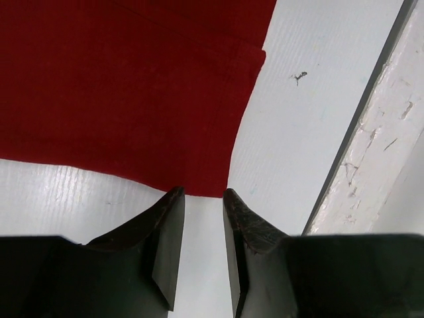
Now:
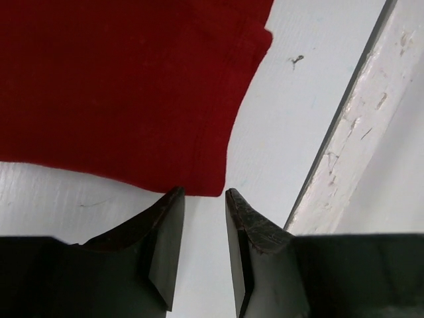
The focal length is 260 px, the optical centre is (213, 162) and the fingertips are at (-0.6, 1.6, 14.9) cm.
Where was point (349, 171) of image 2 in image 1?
[373, 182]
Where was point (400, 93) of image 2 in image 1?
out of view
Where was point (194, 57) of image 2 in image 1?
[196, 80]
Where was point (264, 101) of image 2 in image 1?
[268, 115]
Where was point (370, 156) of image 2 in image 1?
[398, 167]
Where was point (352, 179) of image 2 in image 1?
[379, 191]
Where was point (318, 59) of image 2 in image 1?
[324, 74]
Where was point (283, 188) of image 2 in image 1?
[296, 197]
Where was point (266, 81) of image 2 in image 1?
[269, 97]
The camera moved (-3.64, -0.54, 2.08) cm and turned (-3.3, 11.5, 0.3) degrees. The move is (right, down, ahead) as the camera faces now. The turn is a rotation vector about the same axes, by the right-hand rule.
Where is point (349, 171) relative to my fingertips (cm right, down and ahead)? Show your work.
Same point in image 1: (373, 182)
Lens distortion: small
Corrected for the turn = (373, 182) rotated by (3.3, -11.5, -0.3) degrees = (308, 165)
Shift in x = 308 - 349 = -41 px
Pixels from centre = 308 - 213 = 95 px
Depth = (focal length * move right - pixels from centre * move ahead) / shift = (260 * (-3.64) - 95 * 2.08) / (-41) = (-946.4 - 197.6) / (-41) = -1144 / (-41) = 27.9 cm
Right of the camera = (x - centre x) * depth / focal length = (349 - 213) * 27.9 / 260 = 14.6 cm
Down from the camera = (y - centre y) * depth / focal length = (171 - 162) * 27.9 / 260 = 1.0 cm
From the fingertips = (right, down, depth) - fingertips = (14.6, 1.0, 27.9) - (-0.6, 1.6, 14.9) = (15.2, -0.6, 13.0) cm
Between the fingers? no
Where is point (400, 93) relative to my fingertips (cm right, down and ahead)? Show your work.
Same point in image 1: out of view, so can't triangulate
Depth: about 27.8 cm
Right of the camera: about 20.2 cm
Down from the camera: about -7.6 cm
From the fingertips = (right, down, depth) - fingertips = (20.2, -7.6, 27.8) - (-0.6, 1.6, 14.9) = (20.8, -9.2, 12.9) cm
Between the fingers? no
